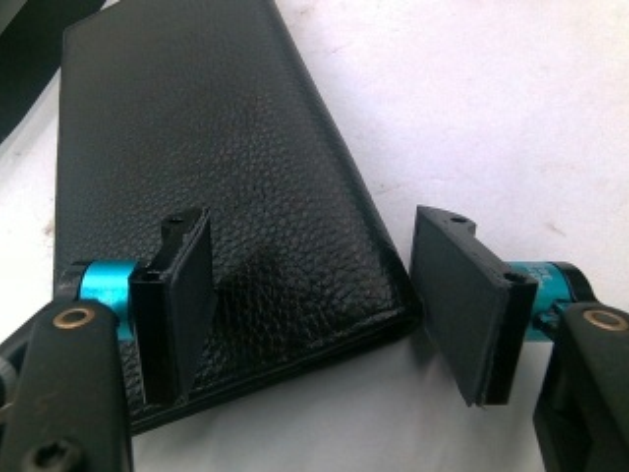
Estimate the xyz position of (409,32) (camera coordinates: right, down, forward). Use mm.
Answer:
(33, -71, 151)

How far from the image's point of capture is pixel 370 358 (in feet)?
0.348

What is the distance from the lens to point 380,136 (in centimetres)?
13.5

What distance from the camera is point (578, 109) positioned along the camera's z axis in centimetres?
12.0

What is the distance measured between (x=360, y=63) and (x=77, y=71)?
120mm

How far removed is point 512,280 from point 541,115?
75 mm

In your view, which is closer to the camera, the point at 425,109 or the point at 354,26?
the point at 425,109

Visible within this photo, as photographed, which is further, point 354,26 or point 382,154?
point 354,26

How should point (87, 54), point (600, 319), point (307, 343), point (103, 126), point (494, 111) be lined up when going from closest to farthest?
point (600, 319)
point (307, 343)
point (494, 111)
point (103, 126)
point (87, 54)

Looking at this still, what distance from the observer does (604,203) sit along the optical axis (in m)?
0.108

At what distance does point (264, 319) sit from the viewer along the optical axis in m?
0.103

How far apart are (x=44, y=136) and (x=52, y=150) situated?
0.043 ft

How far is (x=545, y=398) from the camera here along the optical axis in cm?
7.1

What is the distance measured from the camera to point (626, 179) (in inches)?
4.28

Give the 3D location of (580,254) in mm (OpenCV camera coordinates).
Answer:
(61, 4, 104)

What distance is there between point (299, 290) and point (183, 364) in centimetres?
3.6

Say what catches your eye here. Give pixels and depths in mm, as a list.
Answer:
- black leather wallet (203, 148): 132 mm
- white mat (547, 118): 122 mm

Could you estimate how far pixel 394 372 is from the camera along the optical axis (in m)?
0.104
